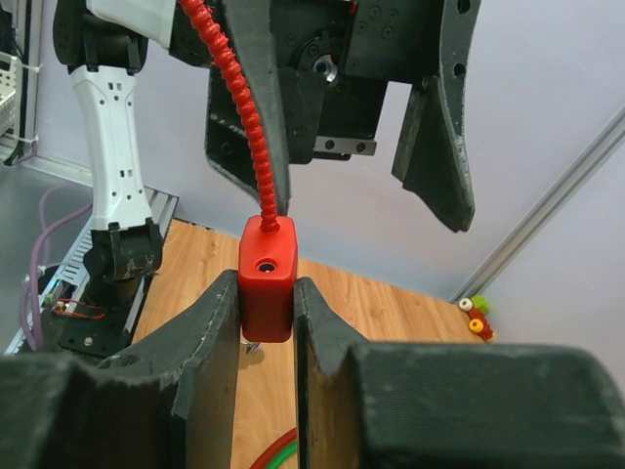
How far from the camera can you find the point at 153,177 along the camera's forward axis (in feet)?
2.688

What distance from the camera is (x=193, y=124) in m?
0.763

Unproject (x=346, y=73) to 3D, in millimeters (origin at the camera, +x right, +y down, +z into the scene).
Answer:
(17, -84, 220)

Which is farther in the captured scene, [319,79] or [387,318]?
[387,318]

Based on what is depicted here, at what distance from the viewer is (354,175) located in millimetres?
848

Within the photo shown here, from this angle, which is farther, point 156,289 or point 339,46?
point 156,289

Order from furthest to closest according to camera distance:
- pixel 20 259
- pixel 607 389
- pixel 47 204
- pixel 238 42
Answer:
pixel 47 204, pixel 20 259, pixel 238 42, pixel 607 389

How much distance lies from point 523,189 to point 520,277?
19.1 centimetres

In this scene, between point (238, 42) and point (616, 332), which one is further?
point (616, 332)

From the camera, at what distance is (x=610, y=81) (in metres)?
0.775

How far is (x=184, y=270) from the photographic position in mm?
708

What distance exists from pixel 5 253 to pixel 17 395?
2.258 feet

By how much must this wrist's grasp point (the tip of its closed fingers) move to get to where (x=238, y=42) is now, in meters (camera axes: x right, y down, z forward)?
(-0.014, -0.095, 0.018)

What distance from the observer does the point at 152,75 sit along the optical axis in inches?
27.71

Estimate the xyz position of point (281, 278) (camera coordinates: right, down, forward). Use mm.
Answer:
(-9, 13, 125)

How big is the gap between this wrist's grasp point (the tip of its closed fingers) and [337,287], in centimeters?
71.9

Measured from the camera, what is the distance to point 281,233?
142 millimetres

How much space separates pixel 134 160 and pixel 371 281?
58.2 cm

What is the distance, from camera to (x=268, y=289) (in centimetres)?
12.6

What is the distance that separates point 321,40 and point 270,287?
0.494 ft

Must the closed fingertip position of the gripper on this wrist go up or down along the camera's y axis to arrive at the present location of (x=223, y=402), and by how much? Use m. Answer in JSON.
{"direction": "down", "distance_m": 0.025}

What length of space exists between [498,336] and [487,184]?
33.4 cm

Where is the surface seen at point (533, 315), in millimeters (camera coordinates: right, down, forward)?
(446, 163, 875)

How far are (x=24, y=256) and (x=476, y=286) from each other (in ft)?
3.049

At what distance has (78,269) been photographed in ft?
1.999

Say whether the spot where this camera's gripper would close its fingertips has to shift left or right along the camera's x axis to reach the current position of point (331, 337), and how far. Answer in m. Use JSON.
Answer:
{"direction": "right", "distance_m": 0.020}

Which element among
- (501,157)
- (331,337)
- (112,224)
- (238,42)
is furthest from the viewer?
(501,157)
